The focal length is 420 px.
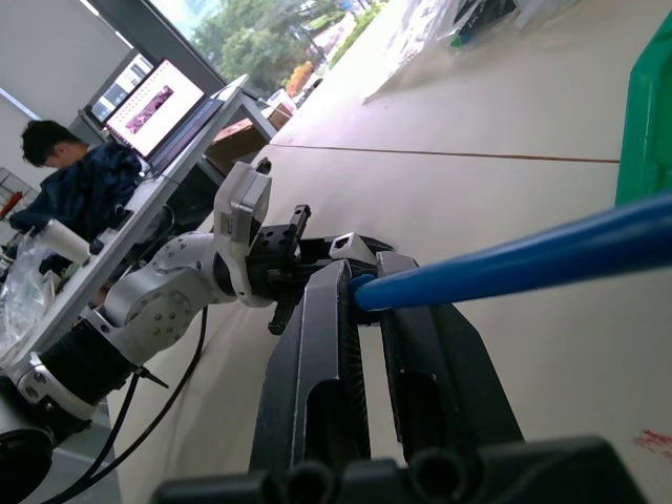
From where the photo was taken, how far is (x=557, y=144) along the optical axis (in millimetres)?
266

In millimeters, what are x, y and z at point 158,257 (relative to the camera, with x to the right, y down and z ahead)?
(-142, 5, 341)

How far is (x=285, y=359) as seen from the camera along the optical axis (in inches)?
2.73

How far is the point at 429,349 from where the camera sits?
6.6cm

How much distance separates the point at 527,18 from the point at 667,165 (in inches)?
10.89

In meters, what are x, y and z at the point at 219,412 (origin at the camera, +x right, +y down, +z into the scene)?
(-0.092, 0.133, 0.342)

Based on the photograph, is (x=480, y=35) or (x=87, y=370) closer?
(x=87, y=370)

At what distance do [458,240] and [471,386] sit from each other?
0.21m

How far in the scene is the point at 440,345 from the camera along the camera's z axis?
0.218ft

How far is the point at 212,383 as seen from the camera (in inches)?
14.68

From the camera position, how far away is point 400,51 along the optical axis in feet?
1.64

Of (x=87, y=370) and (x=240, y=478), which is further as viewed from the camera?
(x=87, y=370)

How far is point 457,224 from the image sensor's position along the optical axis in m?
0.28

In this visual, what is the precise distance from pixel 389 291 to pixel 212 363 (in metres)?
0.36

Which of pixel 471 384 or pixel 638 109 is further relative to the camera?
pixel 638 109

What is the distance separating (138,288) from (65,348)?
0.218 ft

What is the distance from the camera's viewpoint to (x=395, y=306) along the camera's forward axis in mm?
73
